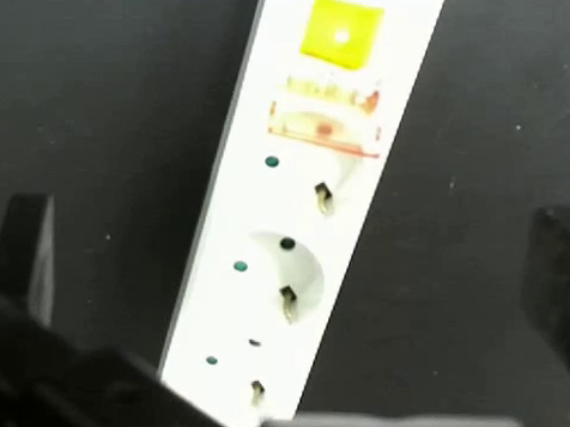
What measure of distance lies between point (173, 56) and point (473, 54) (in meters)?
0.103

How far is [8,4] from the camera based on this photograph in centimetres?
29.5

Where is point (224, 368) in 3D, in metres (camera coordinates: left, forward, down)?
(0.023, 0.335, 0.058)

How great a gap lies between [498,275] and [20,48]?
197 millimetres

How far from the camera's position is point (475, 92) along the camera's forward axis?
31.8cm

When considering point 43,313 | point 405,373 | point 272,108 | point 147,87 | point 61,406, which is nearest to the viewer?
point 61,406

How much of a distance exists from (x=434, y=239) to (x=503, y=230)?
0.081ft

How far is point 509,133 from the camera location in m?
0.325

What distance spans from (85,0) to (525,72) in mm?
153

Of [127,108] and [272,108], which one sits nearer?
[272,108]

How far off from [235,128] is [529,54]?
103 millimetres

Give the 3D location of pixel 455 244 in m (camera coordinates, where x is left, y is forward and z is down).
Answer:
(-0.062, 0.346, 0.011)

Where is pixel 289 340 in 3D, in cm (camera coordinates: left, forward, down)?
(0.0, 33.0, 4.6)

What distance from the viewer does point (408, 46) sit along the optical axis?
280 millimetres

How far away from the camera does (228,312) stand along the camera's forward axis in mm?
324

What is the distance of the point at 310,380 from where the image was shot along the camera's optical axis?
1.232ft

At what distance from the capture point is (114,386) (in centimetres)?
9.4

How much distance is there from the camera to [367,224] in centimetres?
34.2

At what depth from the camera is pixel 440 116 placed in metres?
0.322

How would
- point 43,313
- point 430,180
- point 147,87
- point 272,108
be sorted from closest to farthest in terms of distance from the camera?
point 43,313, point 272,108, point 147,87, point 430,180

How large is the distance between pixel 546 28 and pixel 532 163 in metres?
0.049

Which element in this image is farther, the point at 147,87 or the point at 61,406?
the point at 147,87

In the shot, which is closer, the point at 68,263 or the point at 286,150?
the point at 286,150
